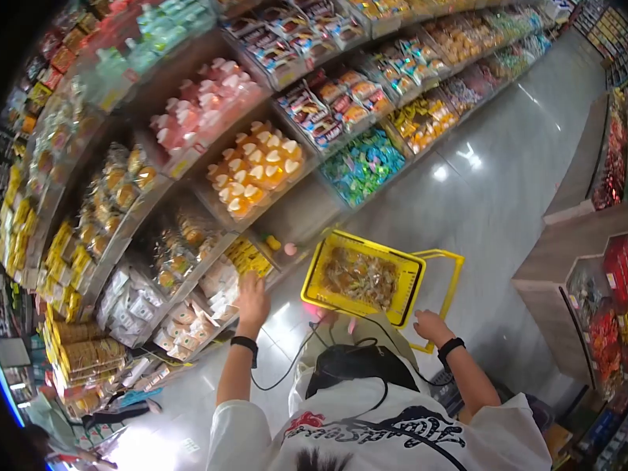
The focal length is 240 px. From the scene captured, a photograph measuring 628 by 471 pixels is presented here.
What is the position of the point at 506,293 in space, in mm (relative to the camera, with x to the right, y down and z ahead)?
(1168, 356, 1102)

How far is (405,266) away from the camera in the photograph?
0.979m

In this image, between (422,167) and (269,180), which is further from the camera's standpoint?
(422,167)

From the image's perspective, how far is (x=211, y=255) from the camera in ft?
2.021

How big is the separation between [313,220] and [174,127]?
1.837 ft

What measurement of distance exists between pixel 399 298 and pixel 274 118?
82.0 cm

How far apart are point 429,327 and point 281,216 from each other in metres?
0.644

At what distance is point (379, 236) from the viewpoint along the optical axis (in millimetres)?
1485

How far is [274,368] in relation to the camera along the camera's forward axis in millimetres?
1301

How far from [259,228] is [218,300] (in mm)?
323

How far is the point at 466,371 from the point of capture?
13.53 inches

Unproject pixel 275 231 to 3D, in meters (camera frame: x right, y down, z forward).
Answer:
(-0.145, -0.014, 0.908)

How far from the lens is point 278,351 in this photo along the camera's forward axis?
1.314 metres

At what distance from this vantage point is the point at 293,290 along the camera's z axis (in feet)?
4.845

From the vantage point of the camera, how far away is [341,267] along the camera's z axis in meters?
1.033

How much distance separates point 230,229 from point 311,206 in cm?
36.2

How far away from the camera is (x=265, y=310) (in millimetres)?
577

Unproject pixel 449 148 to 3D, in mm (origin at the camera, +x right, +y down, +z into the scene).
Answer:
(914, -610, 1390)

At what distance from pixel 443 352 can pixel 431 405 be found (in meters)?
0.148
